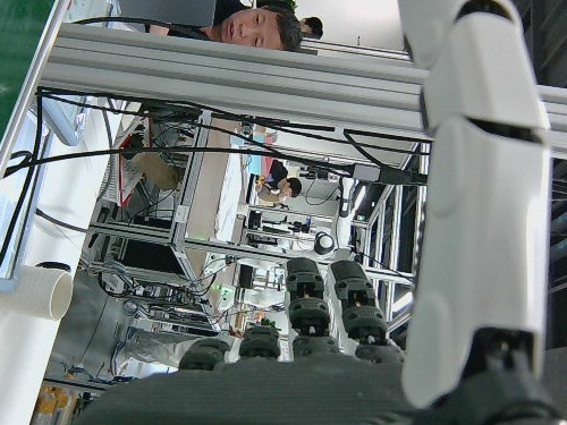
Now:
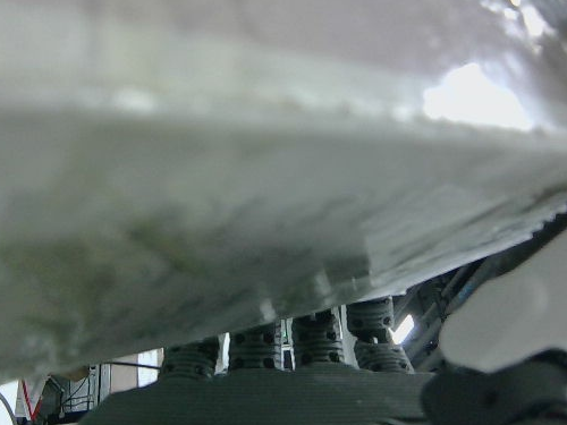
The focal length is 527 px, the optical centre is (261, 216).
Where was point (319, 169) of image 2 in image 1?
out of view
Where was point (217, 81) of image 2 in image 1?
out of view
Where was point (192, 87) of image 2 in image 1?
out of view
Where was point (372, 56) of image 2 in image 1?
out of view
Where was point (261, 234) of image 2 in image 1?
out of view
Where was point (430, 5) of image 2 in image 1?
out of view
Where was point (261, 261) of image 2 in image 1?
out of view
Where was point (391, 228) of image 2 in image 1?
out of view
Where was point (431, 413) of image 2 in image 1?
on the gripper
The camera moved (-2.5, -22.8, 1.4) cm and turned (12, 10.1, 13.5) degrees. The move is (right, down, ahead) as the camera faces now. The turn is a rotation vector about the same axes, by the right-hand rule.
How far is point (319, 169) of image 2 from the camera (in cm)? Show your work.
Same point in image 1: out of view, so can't triangulate
Depth by eye ≈ 7.3 cm
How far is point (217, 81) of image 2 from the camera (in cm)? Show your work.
Same point in image 1: out of view, so can't triangulate
Depth by eye ≈ 6.2 cm
